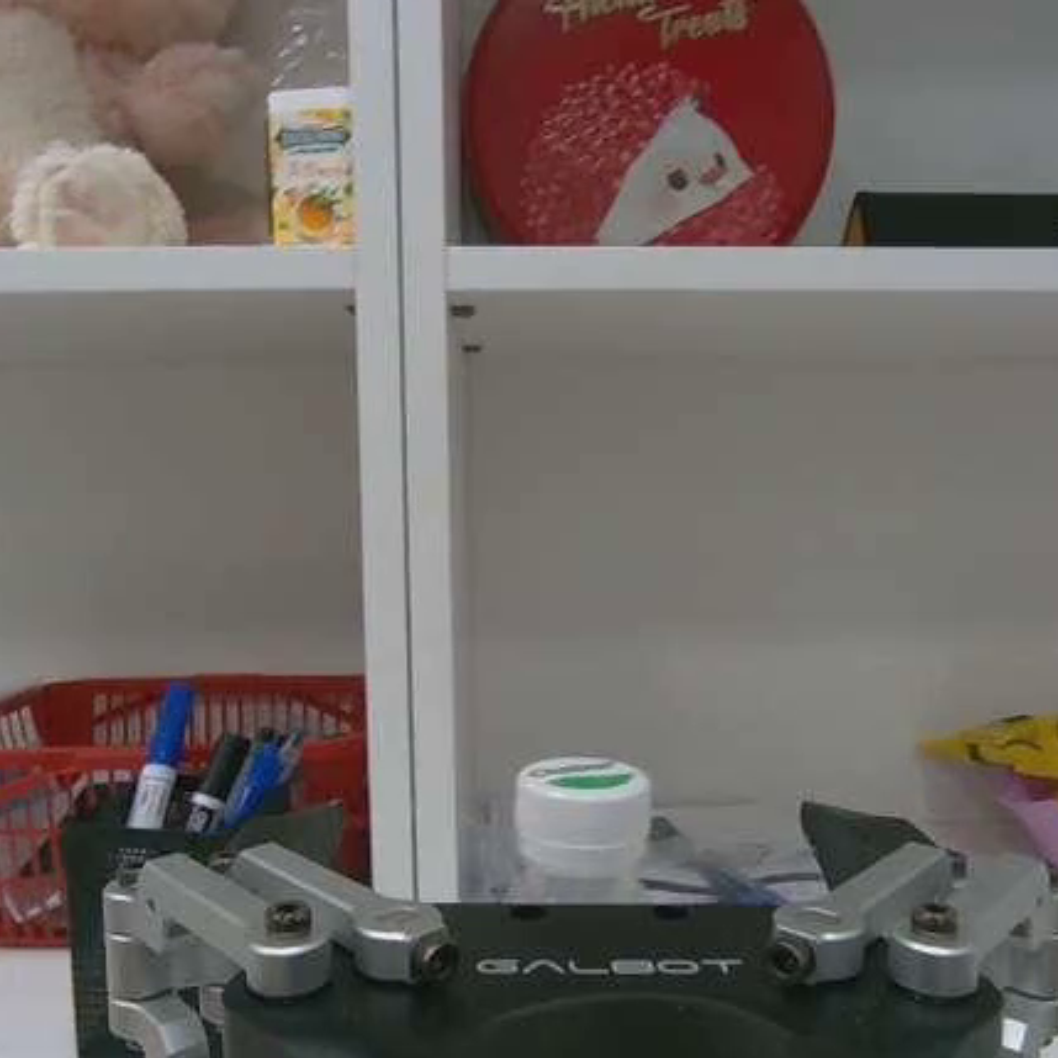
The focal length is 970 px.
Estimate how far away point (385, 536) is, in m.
0.417
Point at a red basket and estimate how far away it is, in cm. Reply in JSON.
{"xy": [87, 758], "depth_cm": 47.3}
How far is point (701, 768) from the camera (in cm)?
68.4
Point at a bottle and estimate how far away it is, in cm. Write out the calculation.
Location: (580, 807)
Edge pixels: (515, 828), (646, 831)
Size in the image = √((646 - 515)² + (831 - 828)²) = 131 px
Actual size ≈ 3.0 cm
Distance = focal length × actual size / size in the image = 970 × 3.0 / 131 = 22.2 cm
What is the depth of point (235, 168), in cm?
55.3
